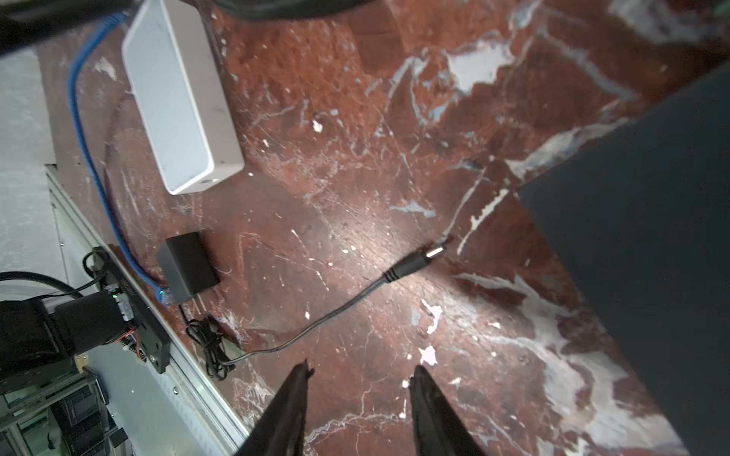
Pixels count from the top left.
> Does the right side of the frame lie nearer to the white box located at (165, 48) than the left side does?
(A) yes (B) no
B
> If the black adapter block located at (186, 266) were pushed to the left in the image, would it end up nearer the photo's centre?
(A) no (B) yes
A
